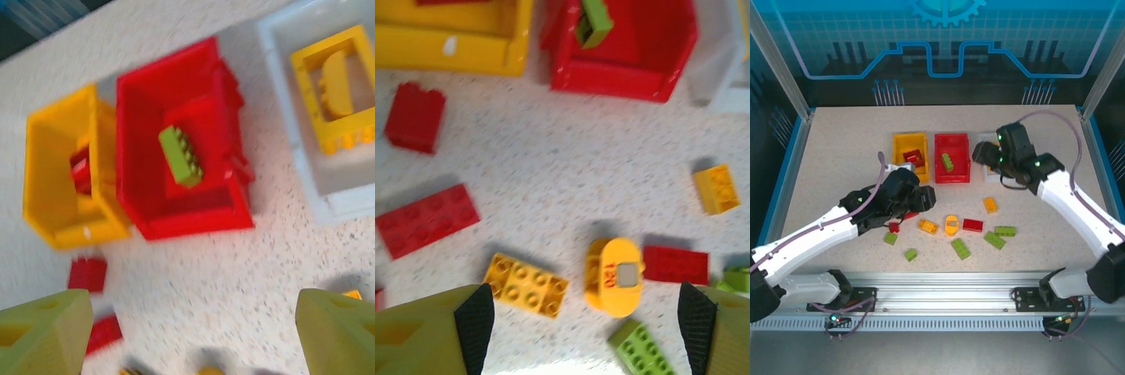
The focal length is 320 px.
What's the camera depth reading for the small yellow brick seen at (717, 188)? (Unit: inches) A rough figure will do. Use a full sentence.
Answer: The small yellow brick seen at (717, 188) sits 13 inches from the camera.
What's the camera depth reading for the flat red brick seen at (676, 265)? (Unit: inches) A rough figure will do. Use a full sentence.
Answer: The flat red brick seen at (676, 265) sits 11 inches from the camera.
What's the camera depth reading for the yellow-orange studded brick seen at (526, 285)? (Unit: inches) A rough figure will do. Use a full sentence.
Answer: The yellow-orange studded brick seen at (526, 285) sits 9 inches from the camera.
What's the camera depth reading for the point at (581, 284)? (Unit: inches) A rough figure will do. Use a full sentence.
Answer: The point at (581, 284) sits 11 inches from the camera.
